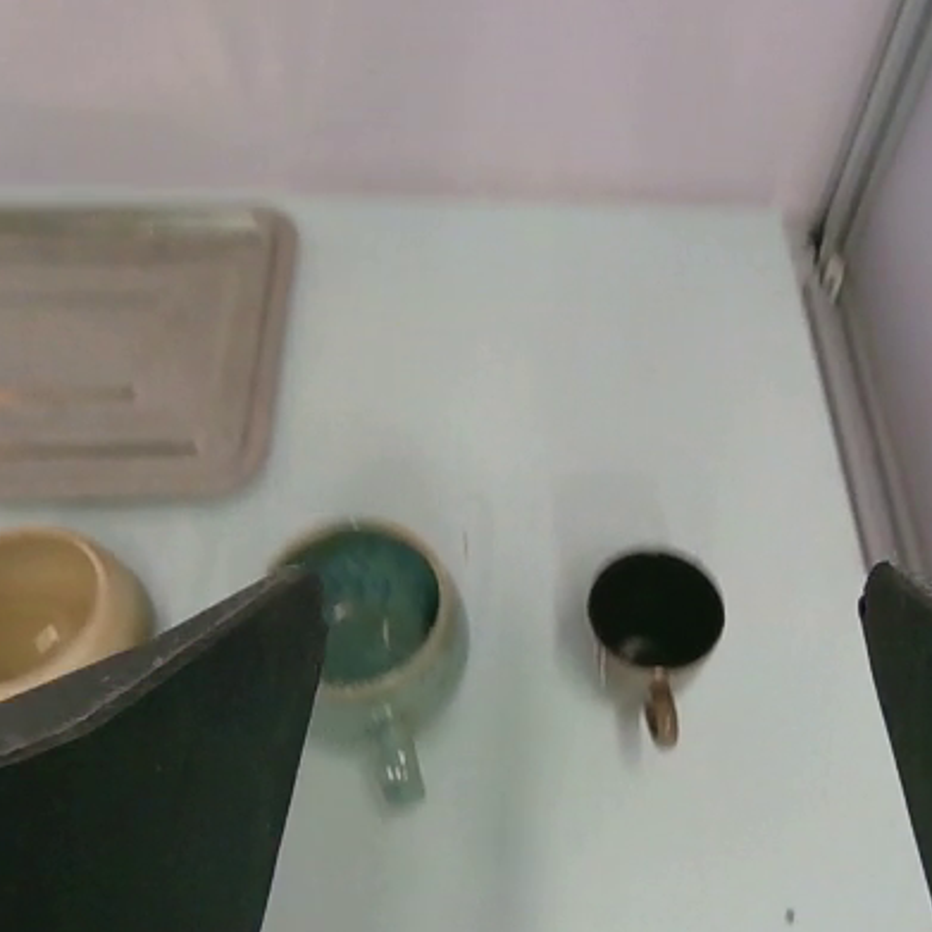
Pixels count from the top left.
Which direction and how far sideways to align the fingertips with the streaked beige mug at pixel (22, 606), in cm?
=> Something like 28.9 cm to the left.
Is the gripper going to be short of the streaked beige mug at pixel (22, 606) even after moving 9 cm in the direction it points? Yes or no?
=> Yes.
